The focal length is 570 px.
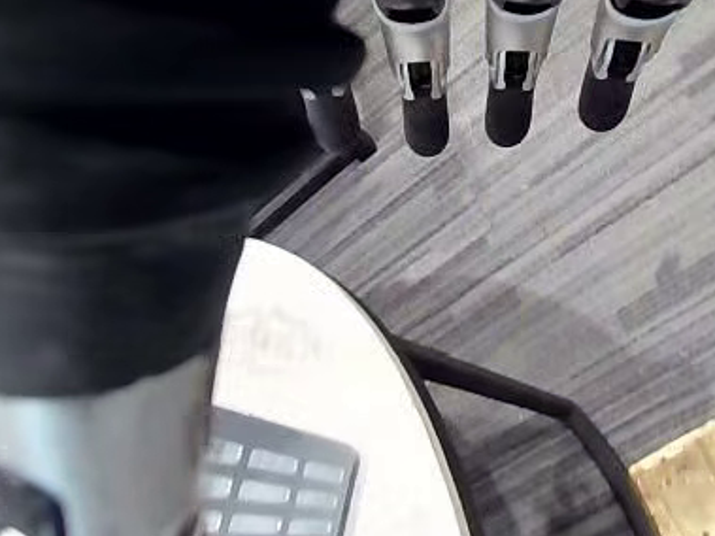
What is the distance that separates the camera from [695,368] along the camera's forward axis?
0.60 metres

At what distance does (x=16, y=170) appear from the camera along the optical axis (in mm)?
54

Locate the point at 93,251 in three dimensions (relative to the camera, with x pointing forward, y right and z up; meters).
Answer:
(0.059, -0.026, 0.002)

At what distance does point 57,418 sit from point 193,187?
29 millimetres

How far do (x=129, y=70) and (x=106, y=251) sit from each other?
0.02m

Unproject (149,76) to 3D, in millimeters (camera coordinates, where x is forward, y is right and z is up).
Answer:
(54, -19, 18)

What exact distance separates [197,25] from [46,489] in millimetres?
55

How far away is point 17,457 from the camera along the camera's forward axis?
0.229 ft

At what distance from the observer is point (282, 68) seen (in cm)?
6.2

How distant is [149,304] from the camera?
0.06 m

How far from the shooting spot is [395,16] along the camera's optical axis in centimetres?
13.2

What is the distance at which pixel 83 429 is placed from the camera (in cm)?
6.7

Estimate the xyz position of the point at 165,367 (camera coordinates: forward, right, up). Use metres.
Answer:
(0.067, -0.021, -0.011)

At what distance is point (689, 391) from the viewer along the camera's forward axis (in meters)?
0.60

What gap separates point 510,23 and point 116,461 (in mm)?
131

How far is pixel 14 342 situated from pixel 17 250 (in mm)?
11

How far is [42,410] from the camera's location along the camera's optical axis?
65mm
